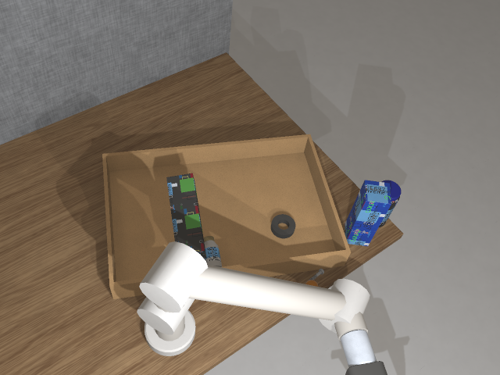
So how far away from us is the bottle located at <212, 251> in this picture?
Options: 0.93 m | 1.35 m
1.35 m
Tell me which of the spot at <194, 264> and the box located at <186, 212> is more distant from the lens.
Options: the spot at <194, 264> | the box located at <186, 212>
the box located at <186, 212>
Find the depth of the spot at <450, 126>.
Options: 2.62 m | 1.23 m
2.62 m
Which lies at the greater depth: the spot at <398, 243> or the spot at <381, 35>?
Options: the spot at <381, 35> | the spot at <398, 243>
the spot at <381, 35>
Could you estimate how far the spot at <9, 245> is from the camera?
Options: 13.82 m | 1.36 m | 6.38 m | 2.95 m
1.36 m
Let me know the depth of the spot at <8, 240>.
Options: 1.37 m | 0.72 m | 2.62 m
1.37 m
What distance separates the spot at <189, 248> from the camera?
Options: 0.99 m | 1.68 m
0.99 m
